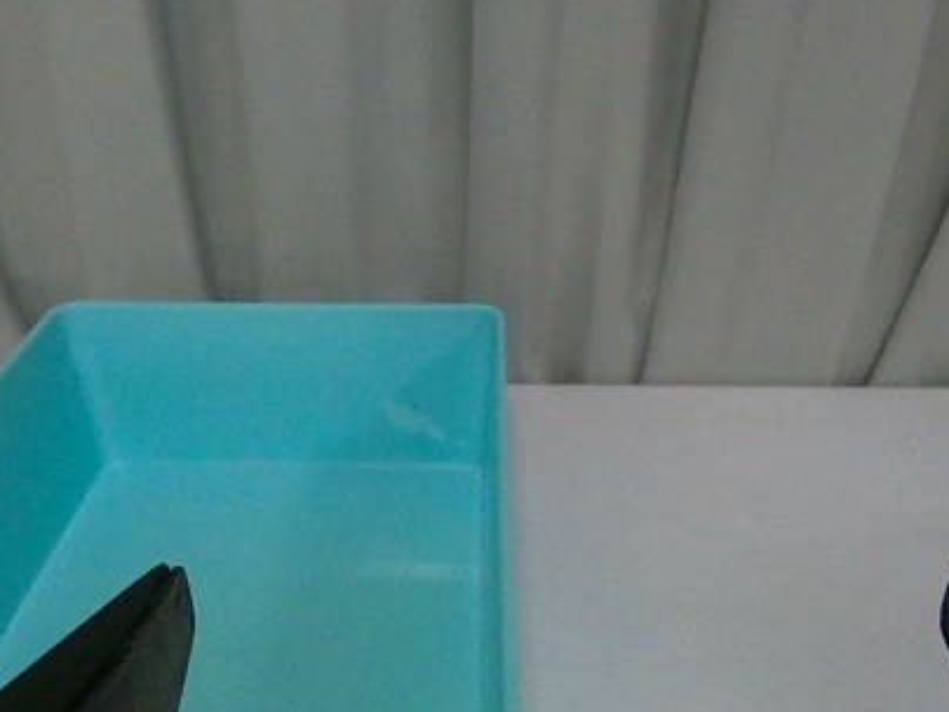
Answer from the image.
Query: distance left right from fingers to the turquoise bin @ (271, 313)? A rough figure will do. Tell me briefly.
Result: Estimate: 0.11 m to the left.
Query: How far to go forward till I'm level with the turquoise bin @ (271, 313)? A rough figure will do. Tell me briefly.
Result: 0.38 m forward.
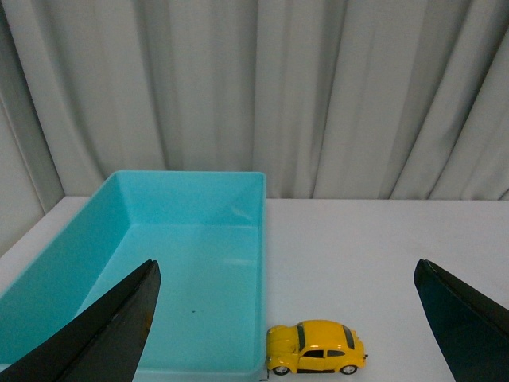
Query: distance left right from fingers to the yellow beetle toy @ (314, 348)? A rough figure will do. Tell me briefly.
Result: Estimate: 0.05 m to the right.
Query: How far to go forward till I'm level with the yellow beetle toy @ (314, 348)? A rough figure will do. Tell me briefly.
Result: 0.12 m forward.
